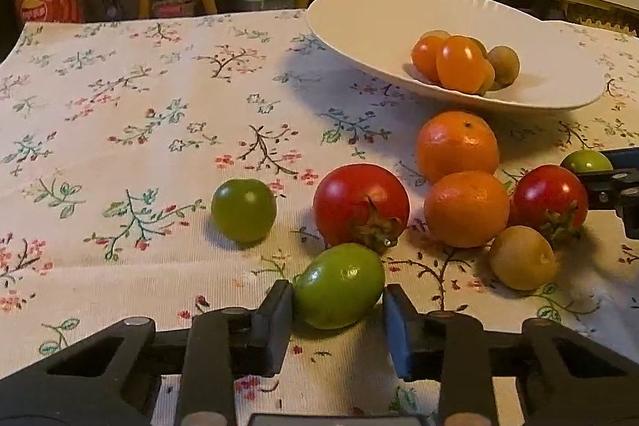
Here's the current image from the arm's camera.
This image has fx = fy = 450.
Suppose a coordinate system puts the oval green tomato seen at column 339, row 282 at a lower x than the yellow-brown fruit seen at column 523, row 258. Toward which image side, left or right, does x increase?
right
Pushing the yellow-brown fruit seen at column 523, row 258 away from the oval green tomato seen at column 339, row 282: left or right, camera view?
right
